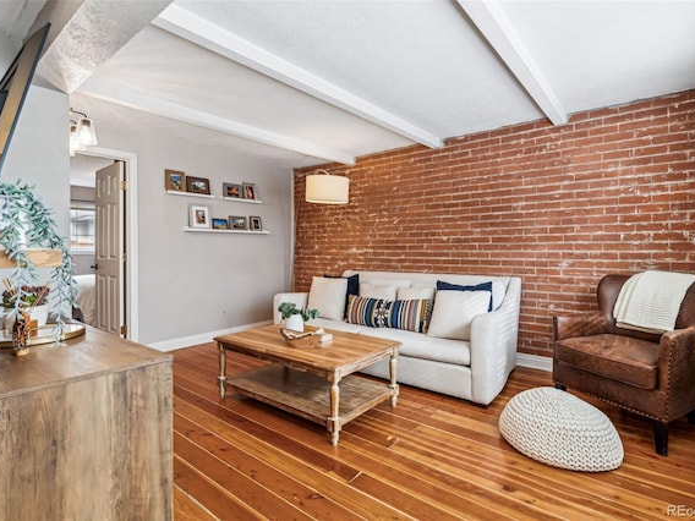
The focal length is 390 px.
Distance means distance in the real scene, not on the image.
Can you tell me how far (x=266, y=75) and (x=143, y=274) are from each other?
103 inches

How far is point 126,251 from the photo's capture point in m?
4.04

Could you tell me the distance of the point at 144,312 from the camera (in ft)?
13.6

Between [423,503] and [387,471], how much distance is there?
0.93 ft

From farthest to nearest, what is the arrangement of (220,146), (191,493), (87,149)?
1. (220,146)
2. (87,149)
3. (191,493)

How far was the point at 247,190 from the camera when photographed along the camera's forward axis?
5089 mm

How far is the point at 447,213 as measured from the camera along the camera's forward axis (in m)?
4.08

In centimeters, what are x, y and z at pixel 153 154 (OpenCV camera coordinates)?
(-208, -114, 420)

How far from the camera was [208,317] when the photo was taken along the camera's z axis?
186 inches

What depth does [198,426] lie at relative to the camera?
7.99ft

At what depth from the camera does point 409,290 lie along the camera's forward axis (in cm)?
362

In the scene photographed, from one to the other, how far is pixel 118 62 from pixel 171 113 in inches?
25.9

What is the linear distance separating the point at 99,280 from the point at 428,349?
12.3ft

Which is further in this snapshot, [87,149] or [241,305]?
[241,305]

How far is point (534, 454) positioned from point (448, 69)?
7.71ft

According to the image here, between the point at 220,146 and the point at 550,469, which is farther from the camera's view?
the point at 220,146

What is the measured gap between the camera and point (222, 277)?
4876 millimetres

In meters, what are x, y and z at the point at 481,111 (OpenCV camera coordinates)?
(1.15, -1.27, 3.29)

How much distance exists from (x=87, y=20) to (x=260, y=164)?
3.66 meters

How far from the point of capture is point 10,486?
809 millimetres

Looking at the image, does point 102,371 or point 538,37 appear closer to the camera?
point 102,371

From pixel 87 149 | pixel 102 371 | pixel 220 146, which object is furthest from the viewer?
pixel 220 146

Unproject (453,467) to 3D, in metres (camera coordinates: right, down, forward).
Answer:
(0.54, 1.06, 1.96)
